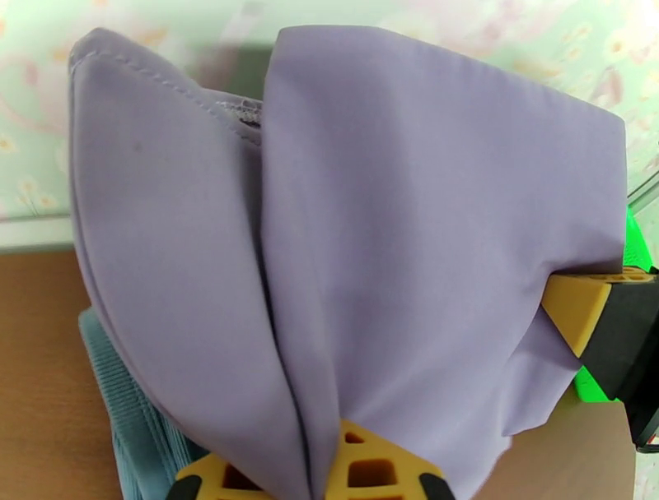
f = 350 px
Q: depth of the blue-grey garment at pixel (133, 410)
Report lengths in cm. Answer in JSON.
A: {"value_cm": 9.6}
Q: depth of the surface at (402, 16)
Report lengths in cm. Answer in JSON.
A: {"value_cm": 12.5}
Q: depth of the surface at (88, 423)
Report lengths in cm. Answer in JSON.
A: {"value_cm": 13.7}
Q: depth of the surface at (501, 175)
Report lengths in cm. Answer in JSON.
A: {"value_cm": 10.7}
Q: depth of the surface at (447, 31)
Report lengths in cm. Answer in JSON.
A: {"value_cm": 13.3}
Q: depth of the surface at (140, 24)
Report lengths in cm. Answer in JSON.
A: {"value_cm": 10.0}
